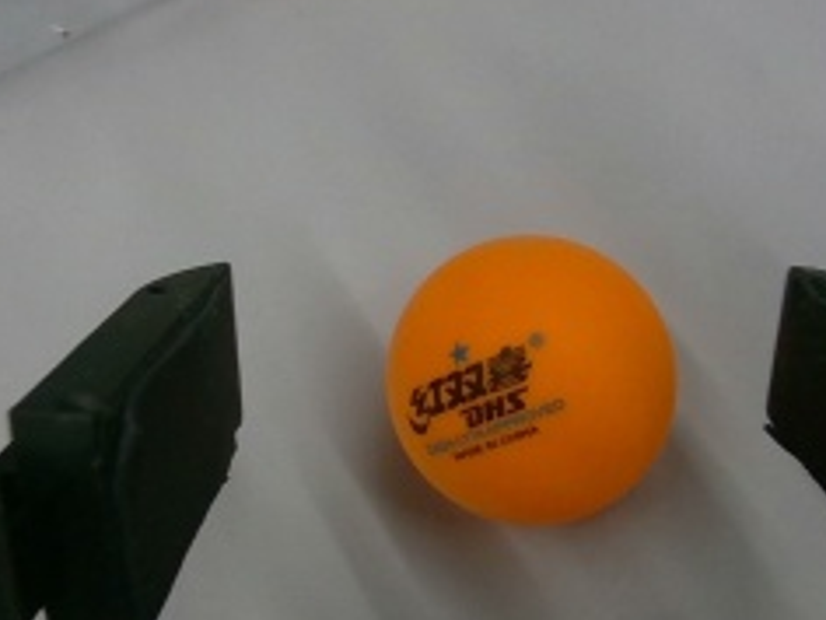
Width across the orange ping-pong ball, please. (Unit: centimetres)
3.7
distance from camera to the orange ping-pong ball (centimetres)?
8.8
